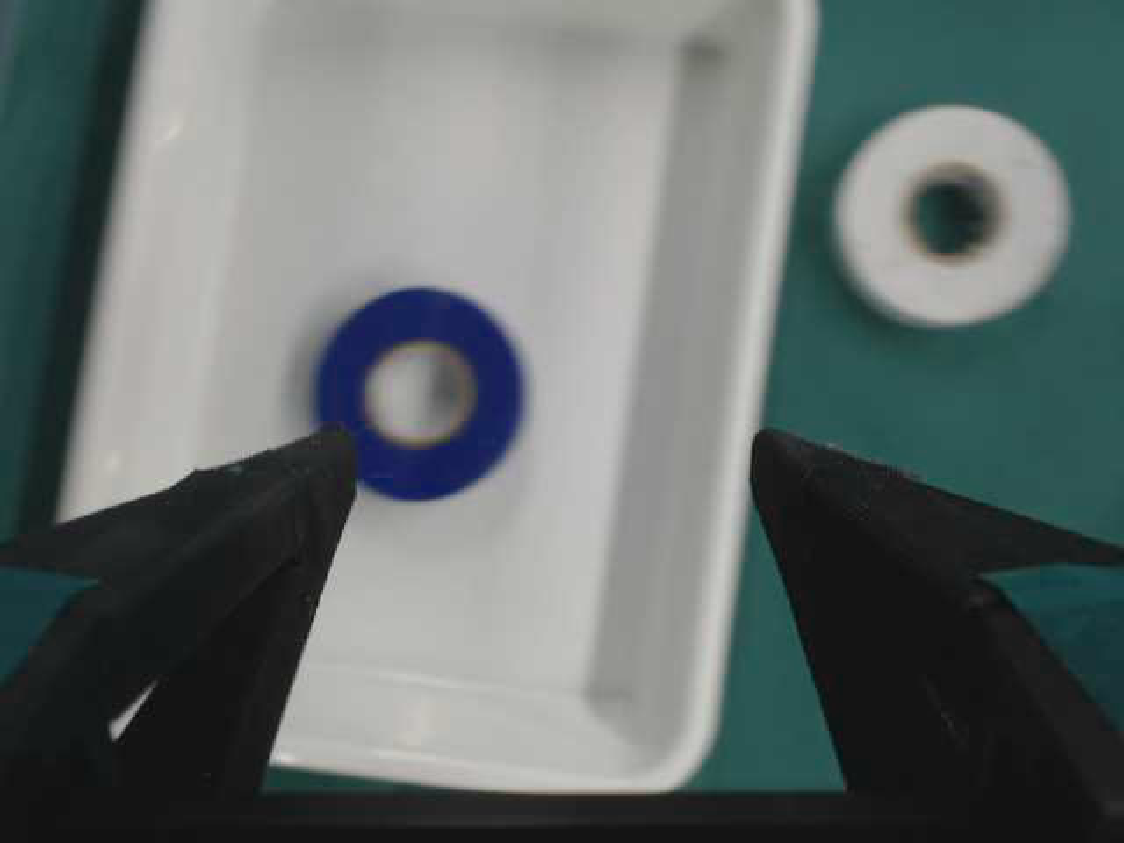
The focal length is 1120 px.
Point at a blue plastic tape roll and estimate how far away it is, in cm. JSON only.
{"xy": [408, 473], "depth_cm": 39.1}
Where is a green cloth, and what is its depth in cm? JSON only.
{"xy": [1072, 605], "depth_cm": 9.4}
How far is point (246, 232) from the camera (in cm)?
41.9
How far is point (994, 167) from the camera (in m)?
0.392
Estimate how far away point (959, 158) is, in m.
0.393
